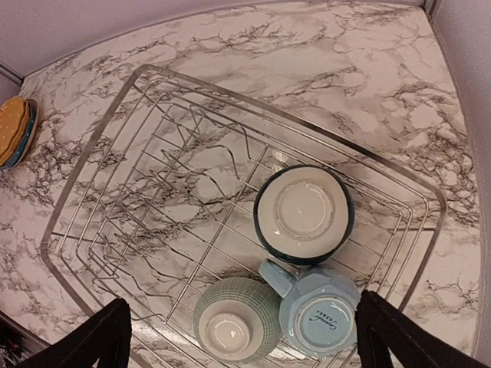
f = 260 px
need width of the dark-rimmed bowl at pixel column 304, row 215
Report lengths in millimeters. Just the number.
102

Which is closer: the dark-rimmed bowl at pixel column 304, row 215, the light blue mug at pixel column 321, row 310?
light blue mug

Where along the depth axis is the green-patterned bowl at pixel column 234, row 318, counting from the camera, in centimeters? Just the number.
23.7

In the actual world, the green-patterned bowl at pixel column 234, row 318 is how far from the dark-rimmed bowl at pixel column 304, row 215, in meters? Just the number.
0.123

